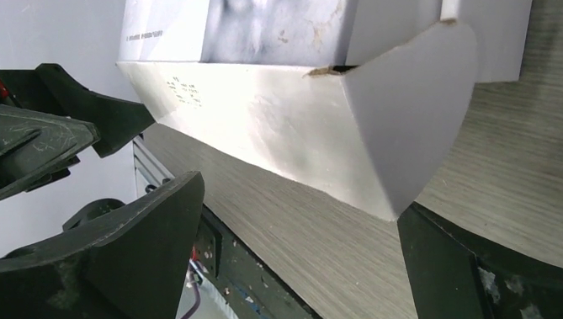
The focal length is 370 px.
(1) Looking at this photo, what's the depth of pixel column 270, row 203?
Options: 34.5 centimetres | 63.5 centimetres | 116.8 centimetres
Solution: 34.5 centimetres
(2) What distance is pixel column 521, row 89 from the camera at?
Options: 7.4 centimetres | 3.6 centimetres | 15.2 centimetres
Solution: 15.2 centimetres
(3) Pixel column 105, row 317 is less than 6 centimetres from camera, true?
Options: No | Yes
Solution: No
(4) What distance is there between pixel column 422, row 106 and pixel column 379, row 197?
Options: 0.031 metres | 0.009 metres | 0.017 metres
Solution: 0.031 metres
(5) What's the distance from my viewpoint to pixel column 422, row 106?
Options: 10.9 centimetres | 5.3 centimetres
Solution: 10.9 centimetres
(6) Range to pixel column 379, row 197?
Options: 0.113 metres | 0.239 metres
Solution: 0.113 metres
